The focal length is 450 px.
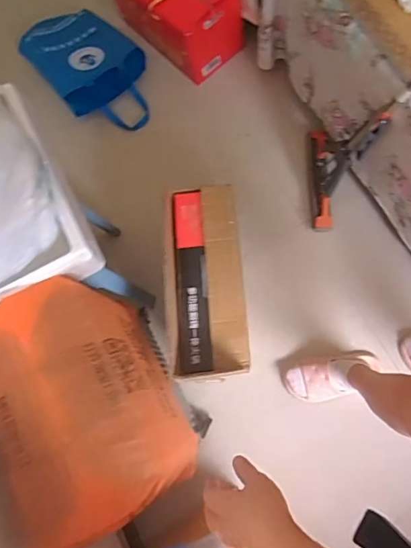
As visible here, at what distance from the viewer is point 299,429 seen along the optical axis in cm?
133.2

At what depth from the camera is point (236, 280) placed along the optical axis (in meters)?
1.080

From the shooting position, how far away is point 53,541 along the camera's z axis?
0.754 m

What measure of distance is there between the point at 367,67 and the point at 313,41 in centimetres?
25.5

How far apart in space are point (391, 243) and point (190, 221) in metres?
0.655

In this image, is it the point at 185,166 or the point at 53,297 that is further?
the point at 185,166

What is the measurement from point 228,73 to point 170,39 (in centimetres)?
25.5

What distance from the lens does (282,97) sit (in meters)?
1.489

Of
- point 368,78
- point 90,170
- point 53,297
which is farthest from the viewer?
point 90,170

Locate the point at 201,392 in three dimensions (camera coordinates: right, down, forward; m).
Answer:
(-0.004, 0.314, 1.313)

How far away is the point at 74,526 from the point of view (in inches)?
29.62

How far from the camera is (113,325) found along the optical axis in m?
0.931

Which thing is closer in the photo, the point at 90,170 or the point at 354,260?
the point at 354,260

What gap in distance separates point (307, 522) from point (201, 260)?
2.575ft

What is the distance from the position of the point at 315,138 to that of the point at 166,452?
3.414ft

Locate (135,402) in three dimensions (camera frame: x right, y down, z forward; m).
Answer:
(-0.111, 0.208, 0.820)

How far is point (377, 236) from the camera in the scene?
1357mm

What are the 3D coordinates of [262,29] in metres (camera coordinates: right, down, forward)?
(0.182, -0.792, 1.364)

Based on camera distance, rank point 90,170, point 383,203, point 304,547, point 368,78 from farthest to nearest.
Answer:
1. point 90,170
2. point 383,203
3. point 368,78
4. point 304,547

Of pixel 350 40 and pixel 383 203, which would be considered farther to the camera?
pixel 383 203

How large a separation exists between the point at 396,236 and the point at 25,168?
1.050 m

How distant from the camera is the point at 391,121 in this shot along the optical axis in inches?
38.98

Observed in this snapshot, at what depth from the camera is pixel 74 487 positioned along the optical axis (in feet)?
2.519
